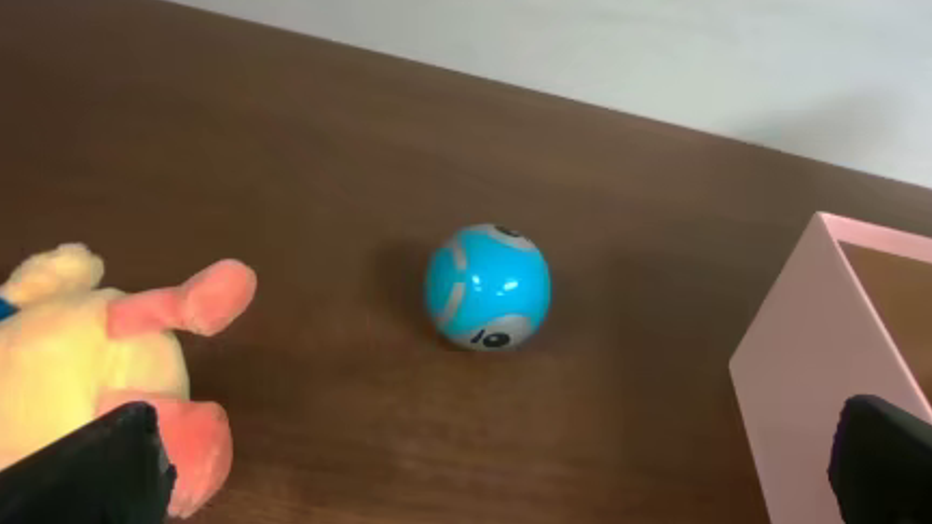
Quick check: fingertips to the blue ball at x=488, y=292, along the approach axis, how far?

Around 7.4 inches

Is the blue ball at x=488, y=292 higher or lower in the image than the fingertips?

Higher

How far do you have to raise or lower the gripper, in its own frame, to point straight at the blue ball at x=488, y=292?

Down: 4.1 inches

